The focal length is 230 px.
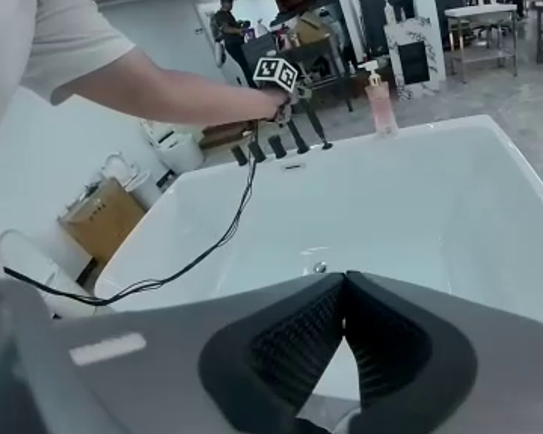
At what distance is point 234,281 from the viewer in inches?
47.79

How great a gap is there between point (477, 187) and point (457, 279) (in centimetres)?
32.7

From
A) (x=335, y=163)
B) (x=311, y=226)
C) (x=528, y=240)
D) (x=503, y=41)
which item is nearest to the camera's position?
(x=528, y=240)

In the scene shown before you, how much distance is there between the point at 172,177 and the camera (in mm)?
3343

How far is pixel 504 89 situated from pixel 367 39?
1.779m

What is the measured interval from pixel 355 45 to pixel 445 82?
1244 millimetres

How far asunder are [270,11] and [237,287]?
6664 millimetres

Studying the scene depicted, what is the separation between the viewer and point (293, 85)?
1.733ft

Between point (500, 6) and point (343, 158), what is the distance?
8.595 feet

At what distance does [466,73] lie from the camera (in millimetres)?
1658

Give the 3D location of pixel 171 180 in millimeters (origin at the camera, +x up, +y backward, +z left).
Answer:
(471, -3295, 1431)

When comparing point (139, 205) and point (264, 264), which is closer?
point (264, 264)

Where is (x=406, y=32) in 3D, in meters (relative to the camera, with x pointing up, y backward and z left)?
(1.695, -1.389, -1.146)

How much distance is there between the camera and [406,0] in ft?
5.026

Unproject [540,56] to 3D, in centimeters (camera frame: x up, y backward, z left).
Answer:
(180.1, -98.4, -308.9)

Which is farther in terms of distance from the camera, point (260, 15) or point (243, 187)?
point (260, 15)

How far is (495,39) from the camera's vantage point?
1.410 m

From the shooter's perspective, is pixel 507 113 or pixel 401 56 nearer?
pixel 507 113

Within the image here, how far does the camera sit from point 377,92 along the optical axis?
55.2 centimetres

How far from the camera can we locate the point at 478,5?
1.076 metres

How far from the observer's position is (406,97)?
6.085ft

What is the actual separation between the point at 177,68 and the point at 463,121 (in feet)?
13.314

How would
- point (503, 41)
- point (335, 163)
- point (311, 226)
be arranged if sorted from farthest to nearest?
point (503, 41)
point (311, 226)
point (335, 163)
